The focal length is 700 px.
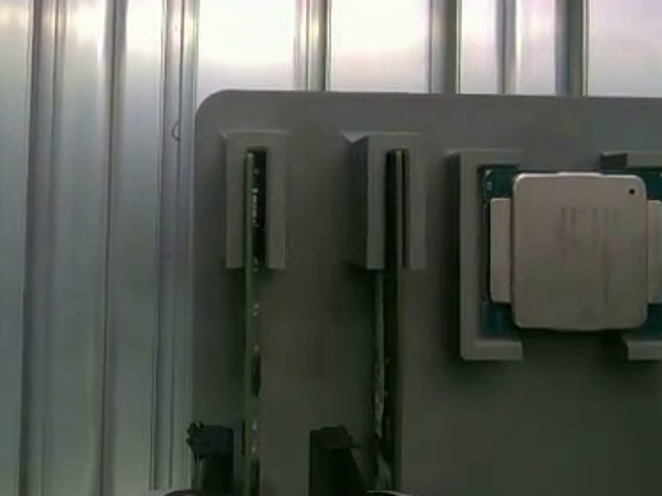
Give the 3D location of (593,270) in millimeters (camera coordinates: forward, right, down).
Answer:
(202, 71, 6)

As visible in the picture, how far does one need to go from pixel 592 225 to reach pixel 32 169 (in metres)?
0.160

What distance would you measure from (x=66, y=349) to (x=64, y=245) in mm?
31

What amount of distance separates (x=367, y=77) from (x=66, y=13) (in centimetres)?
9.2

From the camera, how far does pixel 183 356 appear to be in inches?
8.08

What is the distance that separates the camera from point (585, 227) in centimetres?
20.1

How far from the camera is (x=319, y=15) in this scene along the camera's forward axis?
0.209 meters

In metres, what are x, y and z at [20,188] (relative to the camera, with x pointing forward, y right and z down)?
(0.195, -0.091, -0.017)

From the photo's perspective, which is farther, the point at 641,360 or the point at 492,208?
the point at 641,360

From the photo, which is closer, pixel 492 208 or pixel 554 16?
pixel 492 208

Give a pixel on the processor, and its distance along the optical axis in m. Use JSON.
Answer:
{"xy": [579, 250], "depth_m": 0.201}

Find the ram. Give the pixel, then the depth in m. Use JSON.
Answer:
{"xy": [252, 337], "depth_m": 0.183}

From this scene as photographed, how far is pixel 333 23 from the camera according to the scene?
0.681 ft

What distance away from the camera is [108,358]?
7.95 inches

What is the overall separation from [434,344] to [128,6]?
134mm

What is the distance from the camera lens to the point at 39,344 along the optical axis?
7.82 inches

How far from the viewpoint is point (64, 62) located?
19.6 centimetres

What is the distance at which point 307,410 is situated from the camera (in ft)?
0.670
